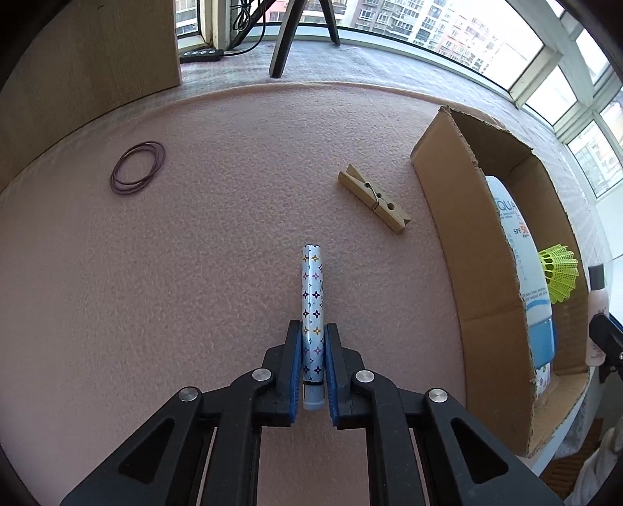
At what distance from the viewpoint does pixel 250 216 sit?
146 millimetres

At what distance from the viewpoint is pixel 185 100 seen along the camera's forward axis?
0.559 ft

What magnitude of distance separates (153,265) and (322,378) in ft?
0.39

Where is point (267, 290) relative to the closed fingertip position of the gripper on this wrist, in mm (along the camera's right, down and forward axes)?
(-25, -21, 4)

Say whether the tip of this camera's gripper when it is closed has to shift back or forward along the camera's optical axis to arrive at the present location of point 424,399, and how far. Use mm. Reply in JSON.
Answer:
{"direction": "back", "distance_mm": 66}

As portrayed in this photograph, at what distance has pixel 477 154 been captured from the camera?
0.518 ft

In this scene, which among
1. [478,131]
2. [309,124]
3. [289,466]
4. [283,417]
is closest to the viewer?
[283,417]

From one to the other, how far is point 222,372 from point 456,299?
16.1 cm

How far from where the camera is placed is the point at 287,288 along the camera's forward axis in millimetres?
137

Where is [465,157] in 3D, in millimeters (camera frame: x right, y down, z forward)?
(98, -70, 120)

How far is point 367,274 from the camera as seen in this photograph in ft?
0.48

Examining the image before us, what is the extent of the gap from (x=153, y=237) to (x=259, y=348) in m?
0.10

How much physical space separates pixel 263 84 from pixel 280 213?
5.89 inches

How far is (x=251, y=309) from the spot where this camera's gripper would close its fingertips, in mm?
35

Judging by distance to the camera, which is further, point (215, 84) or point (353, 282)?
point (215, 84)

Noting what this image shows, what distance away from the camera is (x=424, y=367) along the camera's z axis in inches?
5.25

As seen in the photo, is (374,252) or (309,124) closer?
(374,252)

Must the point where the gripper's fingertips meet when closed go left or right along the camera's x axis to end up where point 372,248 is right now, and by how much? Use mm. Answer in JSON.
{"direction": "right", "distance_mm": 39}

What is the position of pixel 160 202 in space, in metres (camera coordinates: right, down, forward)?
(-0.106, -0.044, 0.139)

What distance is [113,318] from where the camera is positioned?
11.0 centimetres

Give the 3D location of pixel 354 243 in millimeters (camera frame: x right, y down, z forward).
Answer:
(27, -14, 152)

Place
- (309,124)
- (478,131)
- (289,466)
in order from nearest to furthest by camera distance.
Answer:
(289,466), (478,131), (309,124)

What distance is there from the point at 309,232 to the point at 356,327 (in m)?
0.06

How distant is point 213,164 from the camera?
154 millimetres

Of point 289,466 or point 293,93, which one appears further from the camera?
point 293,93

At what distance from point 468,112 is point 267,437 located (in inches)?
17.65

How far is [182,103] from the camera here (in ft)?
0.55
